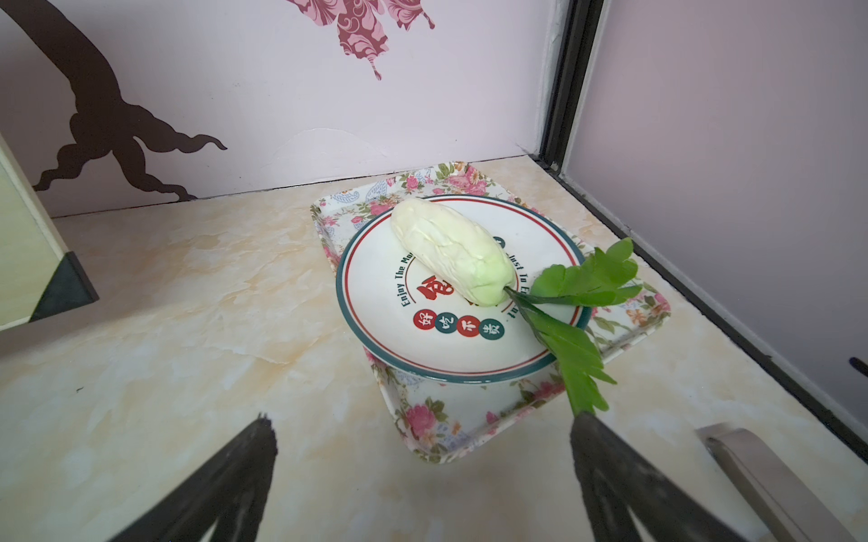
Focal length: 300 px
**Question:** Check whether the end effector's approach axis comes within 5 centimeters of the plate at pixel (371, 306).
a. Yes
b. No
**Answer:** b. No

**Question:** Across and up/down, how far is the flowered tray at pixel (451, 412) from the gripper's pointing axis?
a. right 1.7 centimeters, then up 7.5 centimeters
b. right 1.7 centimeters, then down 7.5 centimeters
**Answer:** b. right 1.7 centimeters, then down 7.5 centimeters

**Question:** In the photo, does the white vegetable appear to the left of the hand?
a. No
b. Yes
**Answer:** a. No

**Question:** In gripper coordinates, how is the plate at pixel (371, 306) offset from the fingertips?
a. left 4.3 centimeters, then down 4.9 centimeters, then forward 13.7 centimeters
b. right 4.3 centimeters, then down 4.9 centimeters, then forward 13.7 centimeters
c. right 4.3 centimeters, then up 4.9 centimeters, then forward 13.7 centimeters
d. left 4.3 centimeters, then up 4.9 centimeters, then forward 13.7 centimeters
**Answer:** a. left 4.3 centimeters, then down 4.9 centimeters, then forward 13.7 centimeters

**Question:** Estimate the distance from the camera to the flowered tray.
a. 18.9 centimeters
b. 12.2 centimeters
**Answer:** a. 18.9 centimeters

